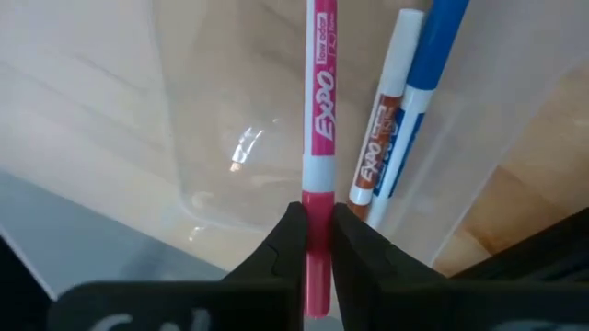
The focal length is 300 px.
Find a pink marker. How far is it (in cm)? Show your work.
Pixel: (317, 138)
Endpoints: (303, 158), (334, 159)
Apparent size = √((334 − 303)² + (159 − 158)²) = 31 px
Real size ≈ 1.0 cm
Depth = focal length × real size ÷ apparent size = 300 × 1.0 ÷ 31 = 9.7 cm
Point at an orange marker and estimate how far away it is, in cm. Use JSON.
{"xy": [385, 119], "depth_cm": 12.2}
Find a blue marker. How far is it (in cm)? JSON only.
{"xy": [421, 83], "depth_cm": 11.0}
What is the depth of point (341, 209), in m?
0.094
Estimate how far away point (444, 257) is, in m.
0.191
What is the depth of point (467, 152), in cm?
14.1
